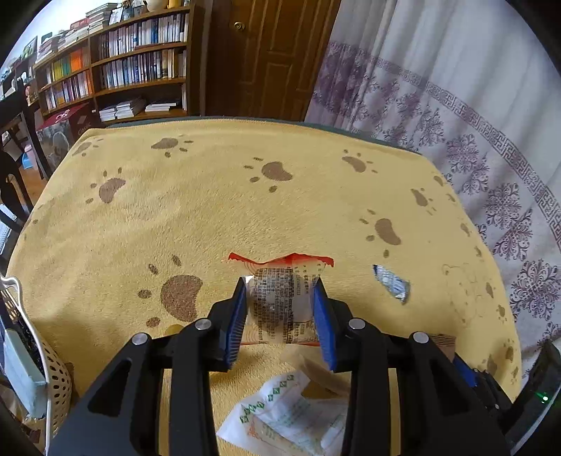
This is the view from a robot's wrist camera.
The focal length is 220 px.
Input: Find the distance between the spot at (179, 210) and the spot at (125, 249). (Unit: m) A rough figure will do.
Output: 0.07 m
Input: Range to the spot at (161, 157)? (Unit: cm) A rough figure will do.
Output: 26 cm
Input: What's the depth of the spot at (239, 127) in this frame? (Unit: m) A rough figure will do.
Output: 0.34 m
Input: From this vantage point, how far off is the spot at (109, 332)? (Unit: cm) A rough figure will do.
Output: 13 cm
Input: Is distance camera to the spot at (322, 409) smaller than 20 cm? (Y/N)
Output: Y
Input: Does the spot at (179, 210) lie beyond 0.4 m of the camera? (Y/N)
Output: N
